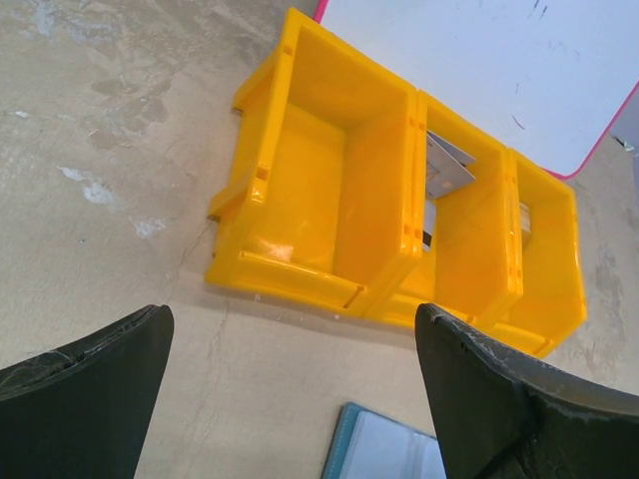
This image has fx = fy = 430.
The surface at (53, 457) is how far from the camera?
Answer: 3.1 inches
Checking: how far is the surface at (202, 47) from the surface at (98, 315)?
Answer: 8.3 inches
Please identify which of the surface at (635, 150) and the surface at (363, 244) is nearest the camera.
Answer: the surface at (363, 244)
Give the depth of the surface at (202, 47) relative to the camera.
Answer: 12.9 inches
